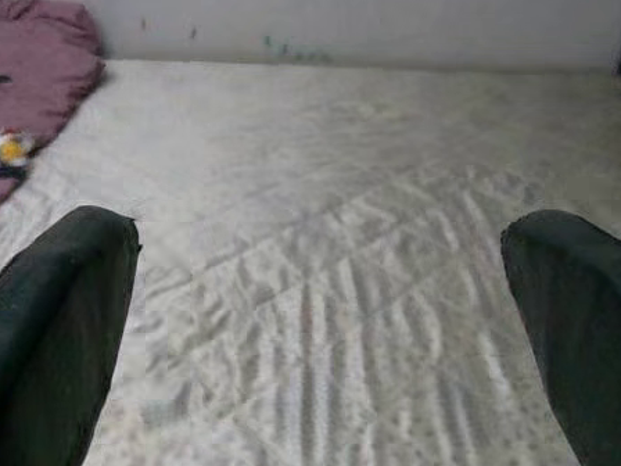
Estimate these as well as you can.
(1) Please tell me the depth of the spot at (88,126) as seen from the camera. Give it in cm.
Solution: 101.4 cm
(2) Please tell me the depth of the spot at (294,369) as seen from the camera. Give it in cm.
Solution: 59.6 cm
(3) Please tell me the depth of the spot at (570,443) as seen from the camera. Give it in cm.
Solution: 8.9 cm
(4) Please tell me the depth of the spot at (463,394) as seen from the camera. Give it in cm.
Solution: 58.6 cm
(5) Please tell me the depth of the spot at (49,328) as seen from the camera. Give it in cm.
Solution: 6.5 cm
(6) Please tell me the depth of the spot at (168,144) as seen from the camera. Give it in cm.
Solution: 97.2 cm
